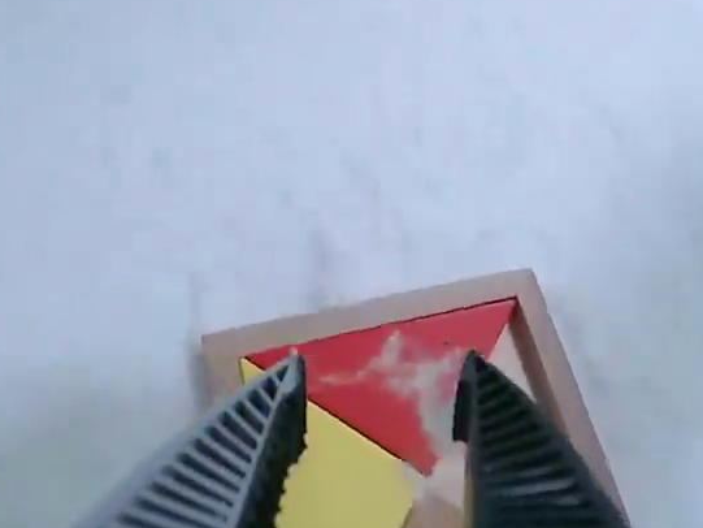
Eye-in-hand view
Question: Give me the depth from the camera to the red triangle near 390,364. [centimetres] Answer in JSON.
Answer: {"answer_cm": 18.3}

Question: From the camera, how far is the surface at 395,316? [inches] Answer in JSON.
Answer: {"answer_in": 7.5}

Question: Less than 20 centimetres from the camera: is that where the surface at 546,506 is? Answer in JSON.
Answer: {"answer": true}

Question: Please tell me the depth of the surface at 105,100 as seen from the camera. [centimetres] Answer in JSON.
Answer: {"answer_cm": 21.4}

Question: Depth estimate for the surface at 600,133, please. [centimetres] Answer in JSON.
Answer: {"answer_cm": 24.5}

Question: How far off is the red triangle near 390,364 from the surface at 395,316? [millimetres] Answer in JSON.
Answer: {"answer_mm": 16}

